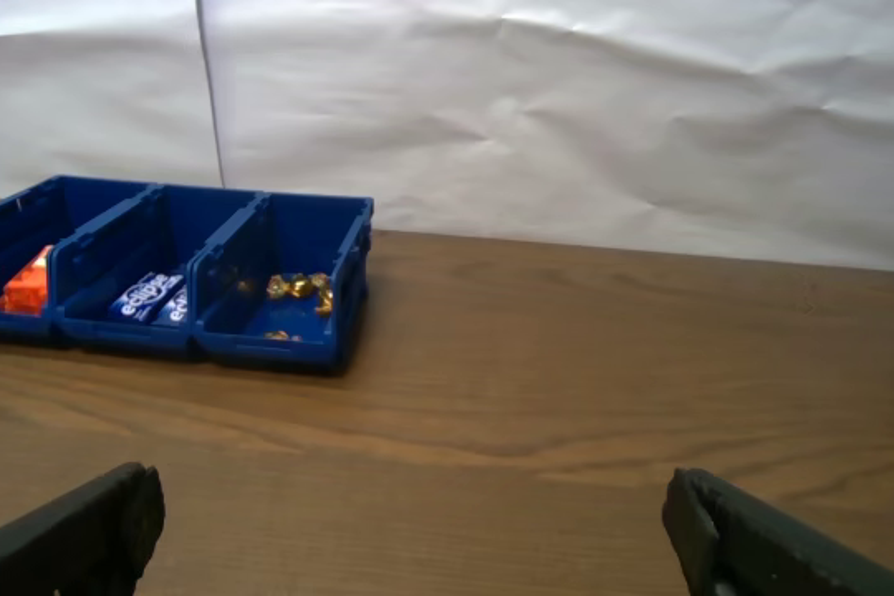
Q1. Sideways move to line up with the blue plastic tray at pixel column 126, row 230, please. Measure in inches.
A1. 9.5in left

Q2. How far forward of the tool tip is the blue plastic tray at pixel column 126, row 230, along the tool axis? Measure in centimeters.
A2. 33.1cm

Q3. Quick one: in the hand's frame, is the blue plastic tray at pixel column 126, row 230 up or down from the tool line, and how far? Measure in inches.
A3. 3.2in down

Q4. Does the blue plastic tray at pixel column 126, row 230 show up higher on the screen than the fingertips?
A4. yes

